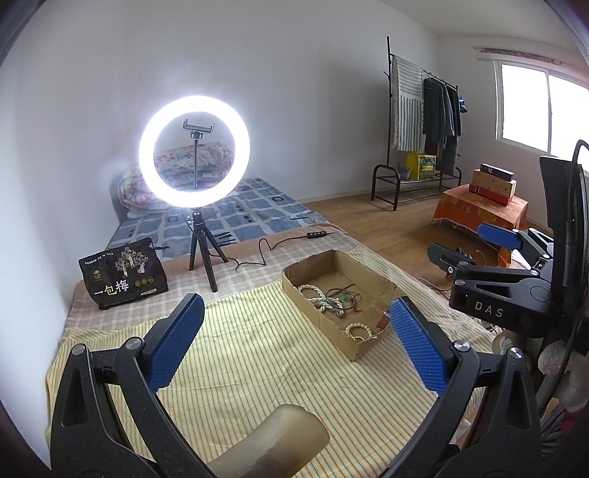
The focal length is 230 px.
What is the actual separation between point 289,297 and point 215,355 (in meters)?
0.22

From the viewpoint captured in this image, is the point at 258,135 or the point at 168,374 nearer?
the point at 168,374

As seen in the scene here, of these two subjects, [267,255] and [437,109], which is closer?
[267,255]

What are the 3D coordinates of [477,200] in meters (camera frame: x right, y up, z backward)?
(1.433, 0.250, -1.345)

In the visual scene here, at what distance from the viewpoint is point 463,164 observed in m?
2.38

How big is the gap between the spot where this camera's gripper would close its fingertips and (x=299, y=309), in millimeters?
379

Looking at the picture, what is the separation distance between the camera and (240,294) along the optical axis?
0.52 metres

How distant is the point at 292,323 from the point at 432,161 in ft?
7.88

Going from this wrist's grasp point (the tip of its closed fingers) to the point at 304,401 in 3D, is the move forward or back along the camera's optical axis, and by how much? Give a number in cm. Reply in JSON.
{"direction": "forward", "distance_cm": 15.8}

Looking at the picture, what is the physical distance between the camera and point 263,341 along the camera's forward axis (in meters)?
0.41

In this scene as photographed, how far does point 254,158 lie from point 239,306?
4.931ft

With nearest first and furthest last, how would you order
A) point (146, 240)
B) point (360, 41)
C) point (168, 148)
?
point (146, 240) → point (168, 148) → point (360, 41)

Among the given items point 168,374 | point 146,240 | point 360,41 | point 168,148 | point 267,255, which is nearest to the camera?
point 168,374

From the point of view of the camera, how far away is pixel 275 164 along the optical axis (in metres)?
1.86

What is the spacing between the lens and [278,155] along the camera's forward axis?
183.8cm

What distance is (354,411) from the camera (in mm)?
263

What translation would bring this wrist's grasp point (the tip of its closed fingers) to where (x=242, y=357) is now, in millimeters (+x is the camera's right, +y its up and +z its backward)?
(-98, -198, -236)

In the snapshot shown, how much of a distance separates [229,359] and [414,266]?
1.14 m

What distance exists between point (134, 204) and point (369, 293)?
1.21m

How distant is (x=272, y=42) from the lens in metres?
1.37

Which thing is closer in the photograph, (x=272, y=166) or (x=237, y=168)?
(x=237, y=168)

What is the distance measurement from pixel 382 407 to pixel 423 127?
2460 millimetres

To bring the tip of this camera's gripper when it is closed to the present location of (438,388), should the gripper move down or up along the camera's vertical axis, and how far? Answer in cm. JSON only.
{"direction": "down", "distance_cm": 2.2}

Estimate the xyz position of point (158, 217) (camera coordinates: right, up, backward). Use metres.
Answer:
(-0.740, 0.078, -1.067)

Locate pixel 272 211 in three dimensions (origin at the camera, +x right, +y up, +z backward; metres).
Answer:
(-0.112, 0.099, -1.096)

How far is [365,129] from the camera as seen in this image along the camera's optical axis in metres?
2.08

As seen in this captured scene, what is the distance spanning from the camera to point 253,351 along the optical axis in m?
0.38
